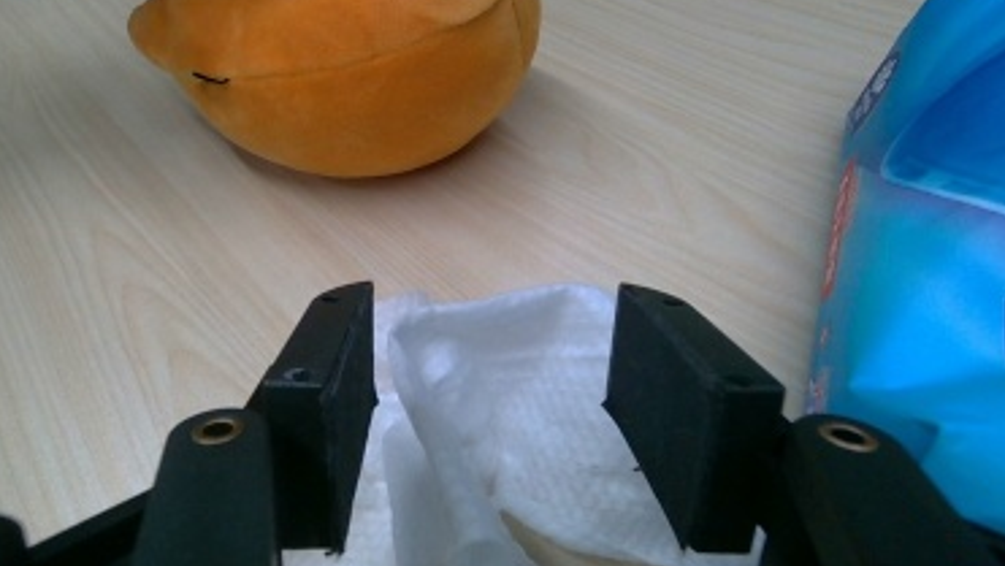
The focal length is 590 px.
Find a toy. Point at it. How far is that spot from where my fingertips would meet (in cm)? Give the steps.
Where the fingertips would meet: pixel (482, 318), depth ≈ 11.2 cm
Toy: pixel (350, 60), depth ≈ 18.5 cm
Ahead = object depth - fingertip depth = 18.5 - 11.2 = 7.3 cm
Right of the fingertips ≈ -3.5 cm
Down from the fingertips ≈ -7.7 cm
Total distance = sqrt(ahead^2 + right^2 + down^2) = sqrt(7.3^2 + (-3.5)^2 + (-7.7)^2) = 11.2 cm
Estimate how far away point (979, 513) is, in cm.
9.3
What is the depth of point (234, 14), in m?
0.188
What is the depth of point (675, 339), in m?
0.081
